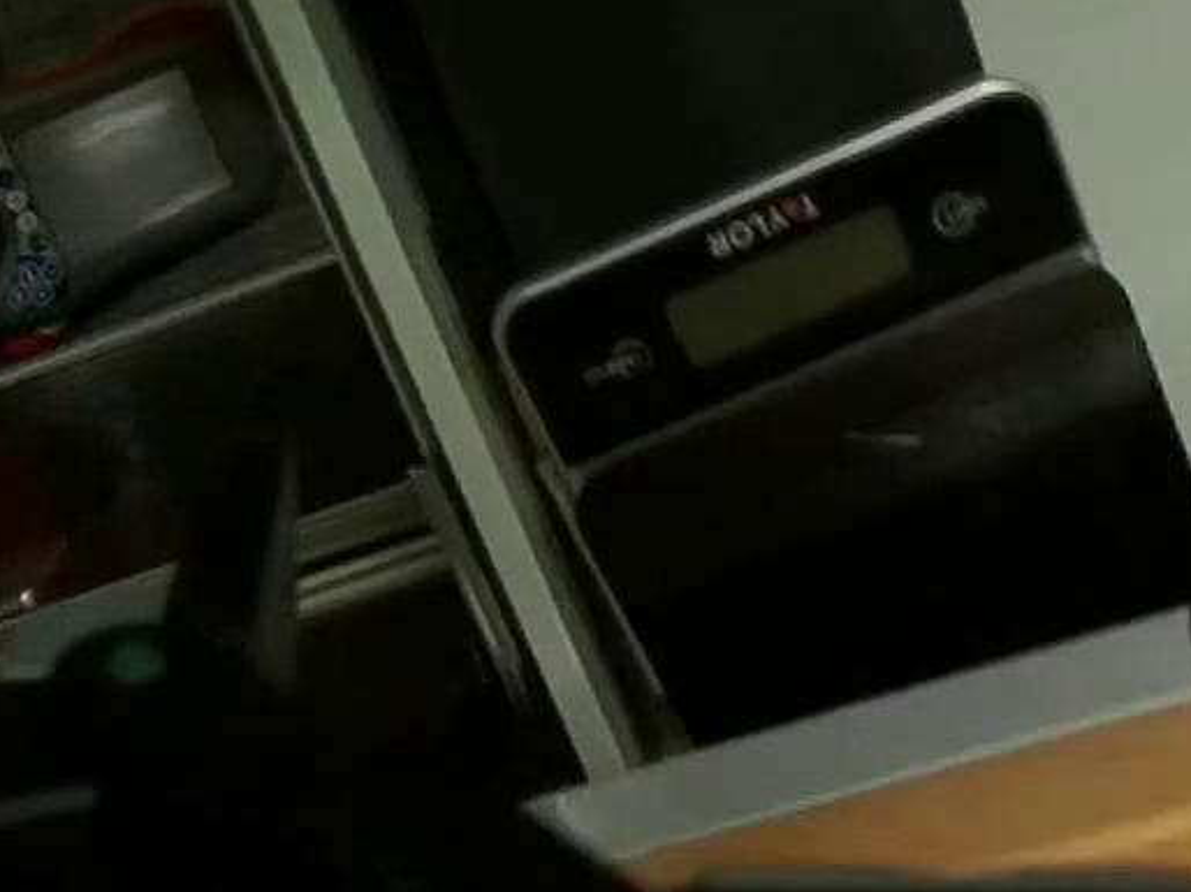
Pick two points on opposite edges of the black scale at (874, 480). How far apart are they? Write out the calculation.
True size: about 15.1 cm
Edges: (585, 555), (1134, 319)
Size in the image = sqrt((1134 - 585)^2 + (555 - 319)^2) = 598 px
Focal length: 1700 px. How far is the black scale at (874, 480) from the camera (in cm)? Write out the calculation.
Depth = focal length * true size / size in the image = 1700 * 15.1 / 598 = 42.9 cm
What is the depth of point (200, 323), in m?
1.104
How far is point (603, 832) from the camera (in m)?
0.411
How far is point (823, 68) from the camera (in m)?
0.423
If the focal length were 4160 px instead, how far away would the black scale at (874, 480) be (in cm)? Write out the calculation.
Depth = focal length * true size / size in the image = 4160 * 15.1 / 598 = 105.0 cm
